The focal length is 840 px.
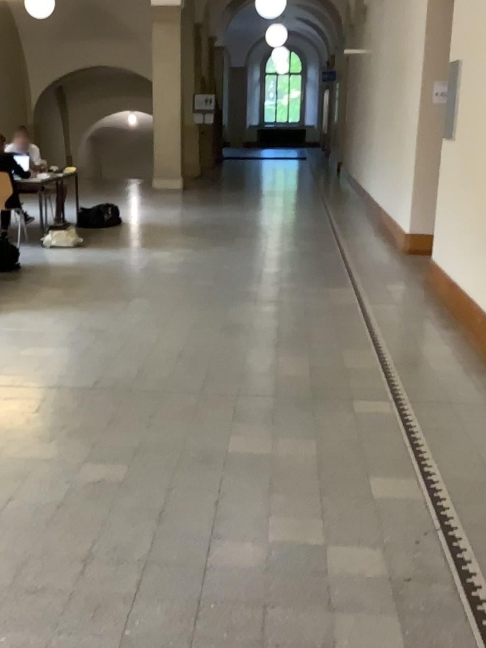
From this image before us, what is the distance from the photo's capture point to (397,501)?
3317 millimetres

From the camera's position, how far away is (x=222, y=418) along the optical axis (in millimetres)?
4223

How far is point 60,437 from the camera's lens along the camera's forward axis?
12.8 feet

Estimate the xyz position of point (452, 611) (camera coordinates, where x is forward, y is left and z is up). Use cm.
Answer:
(256, -64, -88)

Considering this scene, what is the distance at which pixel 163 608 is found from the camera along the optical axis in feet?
8.33

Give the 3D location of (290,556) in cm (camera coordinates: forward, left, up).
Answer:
(287, -16, -80)

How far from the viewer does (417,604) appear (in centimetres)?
260

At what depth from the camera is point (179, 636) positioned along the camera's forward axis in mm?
2394

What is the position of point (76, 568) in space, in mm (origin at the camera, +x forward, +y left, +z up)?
(2750, 555, -815)

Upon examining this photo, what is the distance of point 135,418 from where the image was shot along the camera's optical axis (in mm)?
4195

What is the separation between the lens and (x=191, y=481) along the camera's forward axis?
11.4 ft

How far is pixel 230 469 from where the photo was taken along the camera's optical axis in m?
3.60
